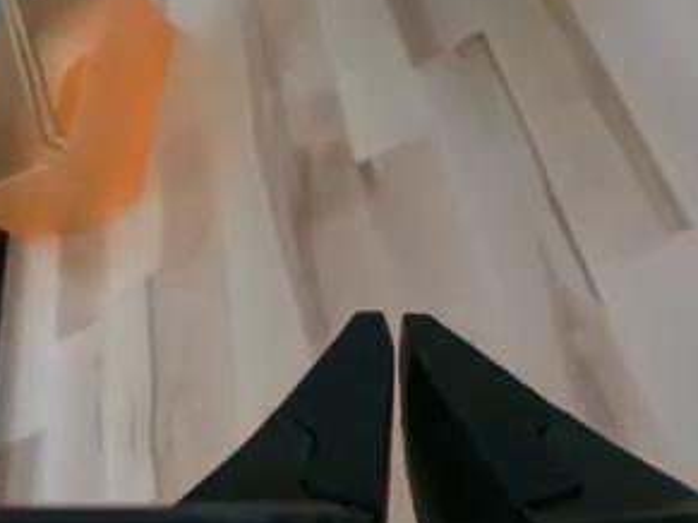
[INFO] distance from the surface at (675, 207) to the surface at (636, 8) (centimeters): 11
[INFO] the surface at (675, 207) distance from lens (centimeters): 32
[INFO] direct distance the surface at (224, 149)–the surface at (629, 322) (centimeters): 26
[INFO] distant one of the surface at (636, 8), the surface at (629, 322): surface at (636, 8)
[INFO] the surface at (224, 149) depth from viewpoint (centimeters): 47
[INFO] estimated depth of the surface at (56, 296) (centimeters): 49
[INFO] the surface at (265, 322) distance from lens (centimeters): 40
